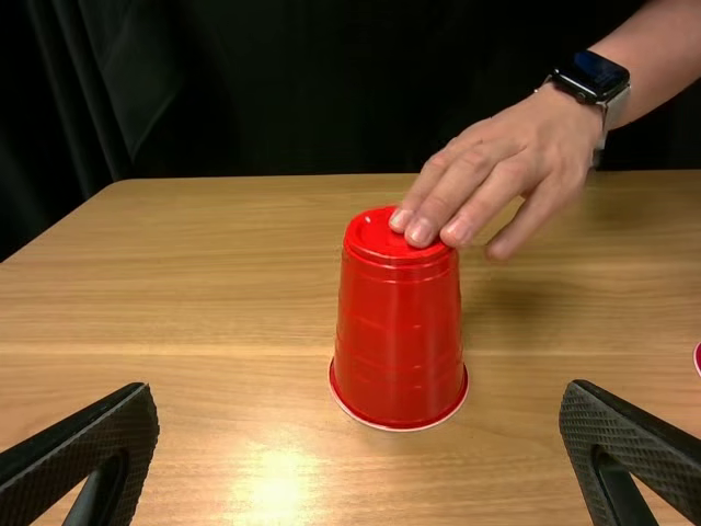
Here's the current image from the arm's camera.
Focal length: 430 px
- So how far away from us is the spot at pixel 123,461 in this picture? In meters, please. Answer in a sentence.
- The range from the camera to the spot at pixel 123,461 is 0.070 meters.
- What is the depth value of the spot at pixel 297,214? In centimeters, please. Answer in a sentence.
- The estimated depth of the spot at pixel 297,214 from the camera is 51.3 centimeters.
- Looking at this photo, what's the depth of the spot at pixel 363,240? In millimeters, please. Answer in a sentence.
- The spot at pixel 363,240 lies at roughly 232 millimeters from the camera.
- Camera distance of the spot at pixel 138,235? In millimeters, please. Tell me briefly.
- The depth of the spot at pixel 138,235 is 485 millimeters.
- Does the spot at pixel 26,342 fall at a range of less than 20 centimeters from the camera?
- no
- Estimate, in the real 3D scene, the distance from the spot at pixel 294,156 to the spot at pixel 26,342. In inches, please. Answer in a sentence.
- Measured point to point, the spot at pixel 294,156 and the spot at pixel 26,342 are 16.9 inches apart.
